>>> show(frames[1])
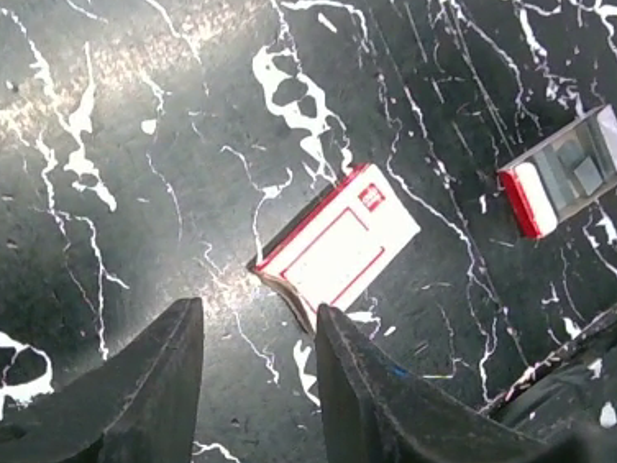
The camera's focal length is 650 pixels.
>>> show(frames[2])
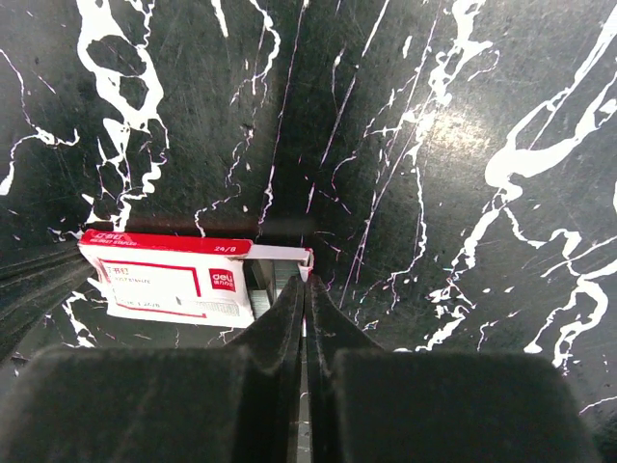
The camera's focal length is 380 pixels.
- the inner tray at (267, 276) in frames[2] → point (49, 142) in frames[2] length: 3.6 inches
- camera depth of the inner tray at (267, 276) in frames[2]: 5.8 inches
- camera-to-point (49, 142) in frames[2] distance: 5.2 inches
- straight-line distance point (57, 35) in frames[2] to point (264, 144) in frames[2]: 2.7 inches
